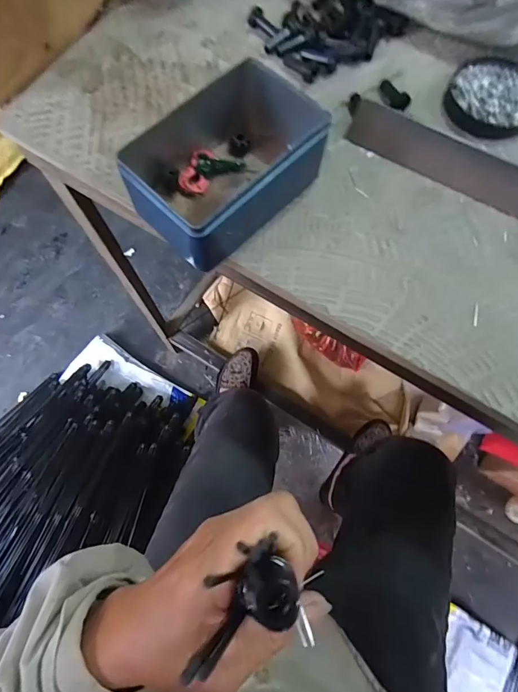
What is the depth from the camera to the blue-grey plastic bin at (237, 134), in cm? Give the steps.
Opposite edges: (148, 225), (303, 92)
Actual size across the view: about 16.6 cm
Size in the image = sqrt((303 - 148)^2 + (225 - 92)^2) = 204 px
Focal length: about 400 px
Distance from the camera = focal length * actual size / size in the image = 400 * 16.6 / 204 = 32.5 cm
